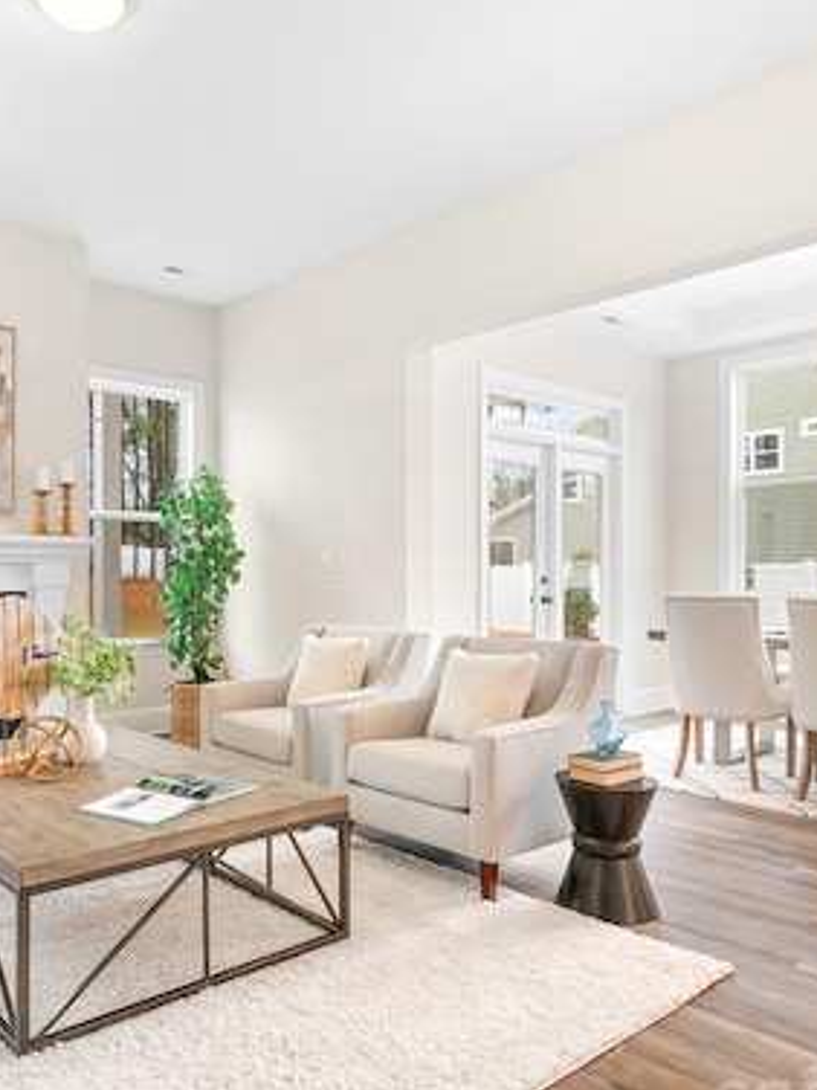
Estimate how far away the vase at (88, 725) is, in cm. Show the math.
Opposite edges: (77, 694), (99, 760)
Physical size ≈ 22.4 cm
Size in pixels = sqrt((99 - 77)^2 + (760 - 694)^2) = 70 px
Focal length ≈ 880 px
Distance = focal length * physical size / size in pixels = 880 * 22.4 / 70 = 281.6 cm
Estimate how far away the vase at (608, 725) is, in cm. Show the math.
Opposite edges: (603, 698), (612, 758)
Physical size ≈ 19.3 cm
Size in pixels = sqrt((612 - 603)^2 + (758 - 698)^2) = 61 px
Distance = focal length * physical size / size in pixels = 880 * 19.3 / 61 = 278.4 cm
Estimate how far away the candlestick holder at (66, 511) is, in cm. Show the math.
Opposite edges: (67, 479), (67, 535)
Physical size ≈ 31.0 cm
Size in pixels = 535 - 479 = 56 px
Distance = focal length * physical size / size in pixels = 880 * 31.0 / 56 = 487.1 cm
